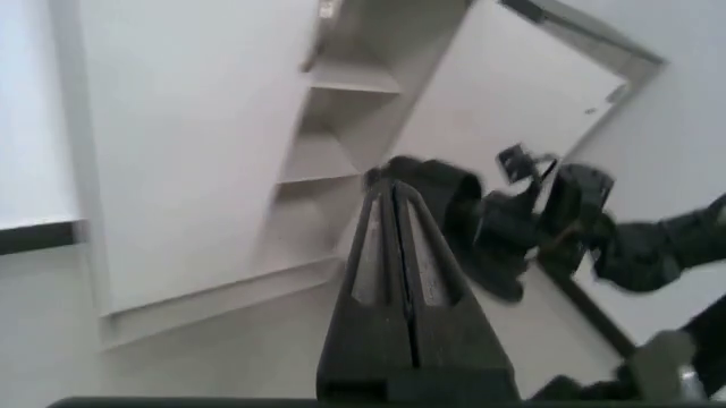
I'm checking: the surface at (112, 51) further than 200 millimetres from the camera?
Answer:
yes
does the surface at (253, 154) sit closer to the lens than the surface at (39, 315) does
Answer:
yes
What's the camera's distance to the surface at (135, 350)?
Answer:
577 millimetres
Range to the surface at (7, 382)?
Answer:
580 millimetres
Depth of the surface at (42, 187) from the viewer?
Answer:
543 millimetres
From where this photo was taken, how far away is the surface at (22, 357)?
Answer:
605 millimetres
